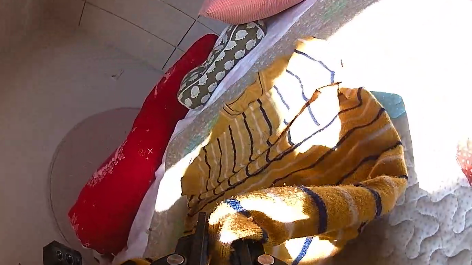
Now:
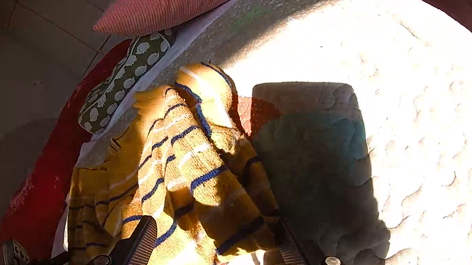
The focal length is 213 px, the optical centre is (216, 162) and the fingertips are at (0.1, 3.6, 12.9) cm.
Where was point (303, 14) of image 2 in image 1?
[378, 6]
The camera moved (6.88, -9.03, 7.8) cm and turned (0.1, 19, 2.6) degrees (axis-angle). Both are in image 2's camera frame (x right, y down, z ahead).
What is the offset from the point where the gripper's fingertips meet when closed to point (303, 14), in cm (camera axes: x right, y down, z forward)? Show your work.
Match in image 1: (378, 6)
Lens distortion: too large to triangulate
Depth: about 19.0 cm
Right of the camera: about 10.3 cm
Down from the camera: about -17.4 cm
Offset = (right, down, depth) - fingertips = (10.3, -17.4, 19.0) - (0.1, 3.6, 12.9) = (10.2, -21.0, 6.1) cm
If I closed now, would that point be between the fingertips? no
